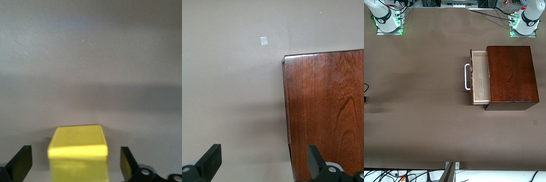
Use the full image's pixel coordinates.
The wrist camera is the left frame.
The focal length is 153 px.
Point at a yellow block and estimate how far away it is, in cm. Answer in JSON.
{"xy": [77, 149], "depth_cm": 12.8}
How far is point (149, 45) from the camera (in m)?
0.160
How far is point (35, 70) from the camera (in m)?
0.161
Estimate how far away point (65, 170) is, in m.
0.128
